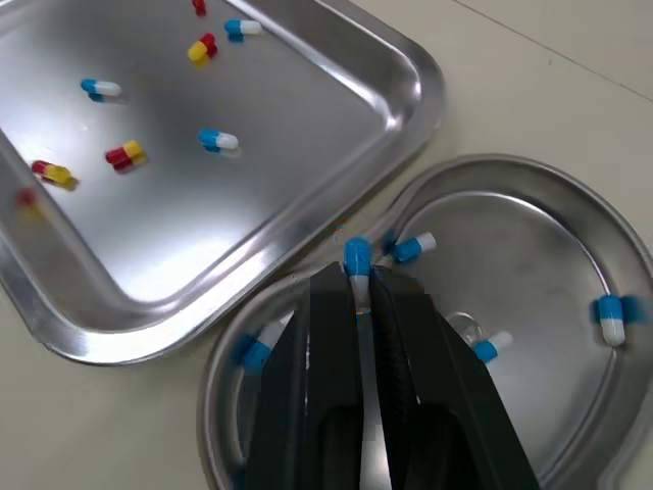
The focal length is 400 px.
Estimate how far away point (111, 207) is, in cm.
19.3
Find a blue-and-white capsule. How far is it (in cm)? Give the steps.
Pixel: (610, 313)
Opposite edges: (609, 295), (614, 347)
Size in the image = √((614 − 609)² + (347 − 295)²) = 52 px
True size ≈ 2.0 cm
Distance = focal length × true size ÷ size in the image = 400 × 2.0 ÷ 52 = 15.4 cm
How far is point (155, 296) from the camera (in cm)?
17.2
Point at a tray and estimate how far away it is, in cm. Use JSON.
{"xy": [141, 255], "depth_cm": 18.1}
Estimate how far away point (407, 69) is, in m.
0.198
